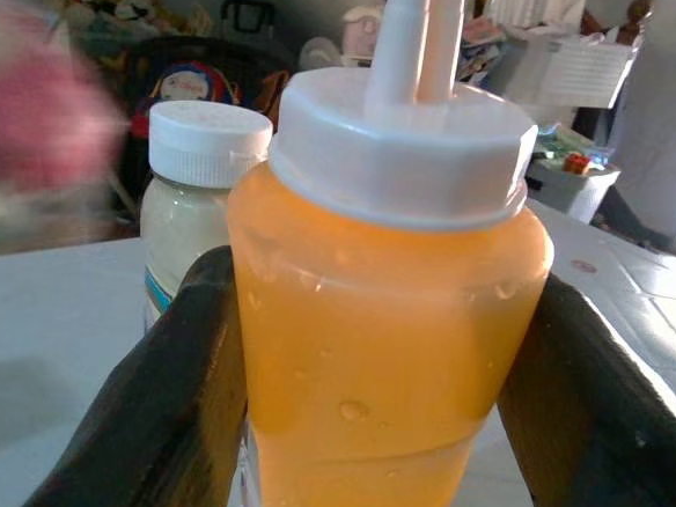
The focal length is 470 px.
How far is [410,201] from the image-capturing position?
5.8 centimetres

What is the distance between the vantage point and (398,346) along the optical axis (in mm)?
62

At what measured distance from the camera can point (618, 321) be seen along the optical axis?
366 millimetres

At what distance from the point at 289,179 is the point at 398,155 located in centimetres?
1.6

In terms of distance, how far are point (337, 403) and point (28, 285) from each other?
0.285 meters

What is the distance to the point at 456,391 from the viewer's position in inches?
2.78

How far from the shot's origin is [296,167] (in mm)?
61

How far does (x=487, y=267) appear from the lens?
0.202 ft

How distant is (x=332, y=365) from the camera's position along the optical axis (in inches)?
2.56

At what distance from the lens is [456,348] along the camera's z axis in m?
0.064

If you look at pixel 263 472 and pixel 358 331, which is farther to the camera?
pixel 263 472

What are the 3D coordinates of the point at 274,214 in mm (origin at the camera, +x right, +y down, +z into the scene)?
(-8, -5, 62)

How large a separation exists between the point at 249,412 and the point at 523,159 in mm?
61

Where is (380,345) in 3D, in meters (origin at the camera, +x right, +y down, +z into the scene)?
(0.005, 0.012, 0.062)

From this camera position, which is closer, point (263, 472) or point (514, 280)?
point (514, 280)

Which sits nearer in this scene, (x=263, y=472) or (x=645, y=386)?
(x=645, y=386)

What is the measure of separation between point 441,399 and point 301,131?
44mm

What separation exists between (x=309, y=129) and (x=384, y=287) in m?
0.022

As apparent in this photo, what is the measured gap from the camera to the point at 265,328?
0.218 feet

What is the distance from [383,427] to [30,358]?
22.9 cm

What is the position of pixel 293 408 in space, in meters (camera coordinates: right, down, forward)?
(-0.007, 0.024, 0.074)
